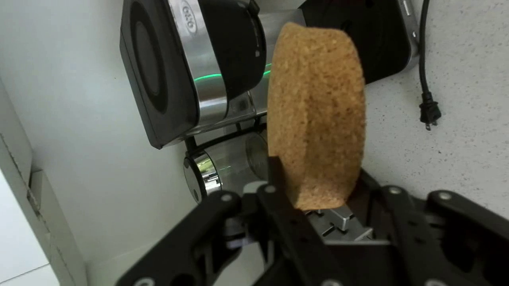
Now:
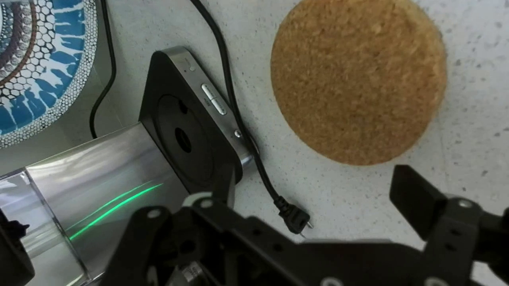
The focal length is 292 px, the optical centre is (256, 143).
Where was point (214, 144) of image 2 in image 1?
[388, 38]
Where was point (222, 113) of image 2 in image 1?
[408, 13]
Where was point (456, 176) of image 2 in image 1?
out of view
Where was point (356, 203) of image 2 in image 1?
[497, 107]
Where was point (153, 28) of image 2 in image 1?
out of view
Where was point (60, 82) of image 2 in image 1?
out of view
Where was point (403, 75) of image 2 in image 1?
out of view
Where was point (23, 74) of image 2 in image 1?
out of view
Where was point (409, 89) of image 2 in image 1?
out of view
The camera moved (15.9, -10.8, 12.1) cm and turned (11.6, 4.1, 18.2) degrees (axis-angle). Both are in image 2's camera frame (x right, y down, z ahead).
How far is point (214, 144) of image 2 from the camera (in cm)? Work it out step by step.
Match in image 1: (388, 38)
Lens distortion: small
Without the rotation = (388, 38) rotated by (-11.6, -4.1, -18.2) degrees = (330, 73)
Shift in x = 330 - 214 = 116 px
Pixels from centre = 330 - 256 = 74 px
Depth = (focal length × move right - pixels from centre × move ahead) / shift = (292 × 15.9 - 74 × 12.1) / 116 = (4642.8 - 895.4) / 116 = 3747.4 / 116 = 32.3 cm
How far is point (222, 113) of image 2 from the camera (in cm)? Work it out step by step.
Match in image 1: (408, 13)
Lens distortion: small
Without the rotation = (408, 13) rotated by (-11.6, -4.1, -18.2) degrees = (338, 48)
Shift in x = 338 - 222 = 116 px
Pixels from centre = 338 - 256 = 82 px
Depth = (focal length × move right - pixels from centre × move ahead) / shift = (292 × 15.9 - 82 × 12.1) / 116 = (4642.8 - 992.2) / 116 = 3650.6 / 116 = 31.5 cm
